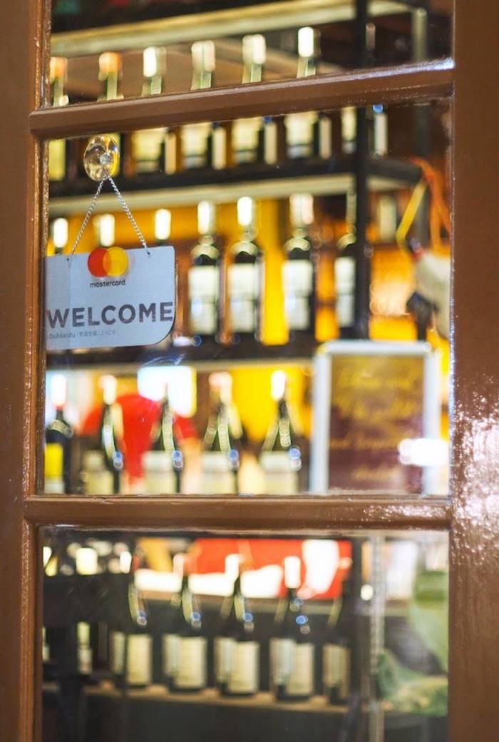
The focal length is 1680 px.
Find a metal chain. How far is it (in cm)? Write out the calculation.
Position in the image: (124, 208)
Edges: (85, 216), (132, 217)
Apparent size = √((132 - 85)² + (217 - 216)²) = 47 px
True size ≈ 5.7 cm
Distance from the camera = focal length · true size / apparent size = 1680 · 5.7 / 47 = 203.7 cm
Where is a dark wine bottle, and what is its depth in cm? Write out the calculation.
Position in the image: (300, 272)
Edges: (300, 193), (300, 340)
Apparent size = 340 - 193 = 147 px
True size ≈ 29.6 cm
Distance from the camera = focal length · true size / apparent size = 1680 · 29.6 / 147 = 338.3 cm
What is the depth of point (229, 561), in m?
3.478
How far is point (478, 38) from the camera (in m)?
1.795
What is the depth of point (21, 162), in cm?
195.2
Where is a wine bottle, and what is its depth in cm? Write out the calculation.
Position in the image: (246, 279)
Edges: (246, 196), (246, 342)
Apparent size = 342 - 196 = 146 px
True size ≈ 29.5 cm
Distance from the camera = focal length · true size / apparent size = 1680 · 29.5 / 146 = 339.5 cm
